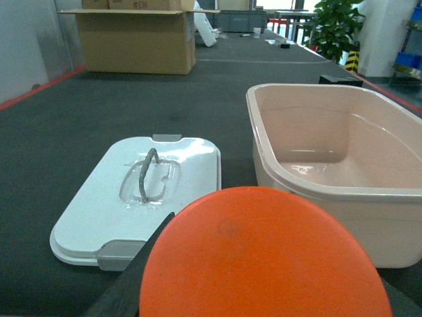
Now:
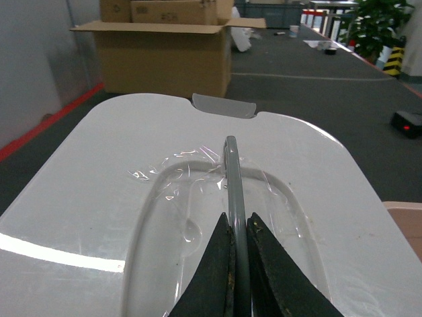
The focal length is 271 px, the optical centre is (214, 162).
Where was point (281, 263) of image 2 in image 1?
on the gripper
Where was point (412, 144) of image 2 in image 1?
hidden
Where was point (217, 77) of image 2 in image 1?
[182, 55]
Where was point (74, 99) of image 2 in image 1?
[59, 76]
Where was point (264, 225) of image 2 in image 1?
on the gripper
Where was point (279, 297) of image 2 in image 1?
on the gripper
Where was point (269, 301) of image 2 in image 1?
on the gripper
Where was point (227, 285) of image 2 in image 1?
on the gripper
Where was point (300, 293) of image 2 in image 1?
on the gripper
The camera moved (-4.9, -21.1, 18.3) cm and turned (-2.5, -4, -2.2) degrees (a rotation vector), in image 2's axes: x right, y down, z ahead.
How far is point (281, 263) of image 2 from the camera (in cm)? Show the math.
Match in image 1: it moves with the camera, so can't triangulate
Estimated depth ≈ 7.3 cm
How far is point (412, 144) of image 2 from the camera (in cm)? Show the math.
Match in image 1: hidden, so can't triangulate
Estimated depth ≈ 72.6 cm
